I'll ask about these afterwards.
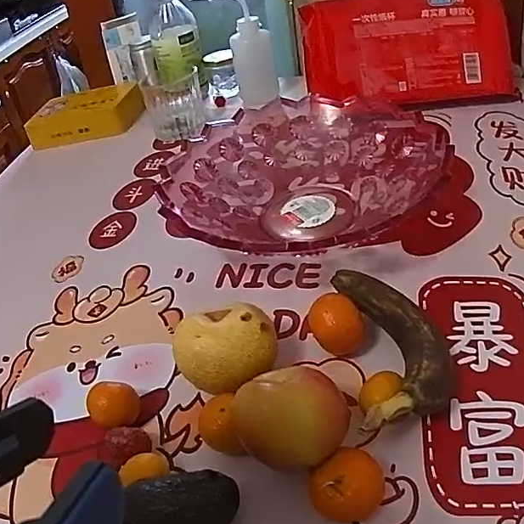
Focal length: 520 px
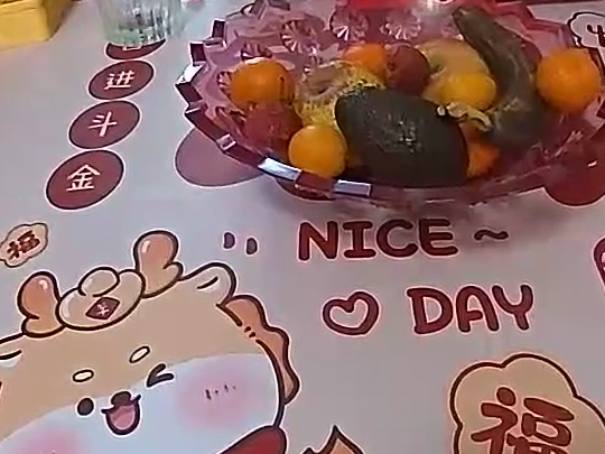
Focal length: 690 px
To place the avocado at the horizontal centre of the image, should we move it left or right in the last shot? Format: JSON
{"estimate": "left"}

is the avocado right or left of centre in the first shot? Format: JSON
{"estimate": "left"}

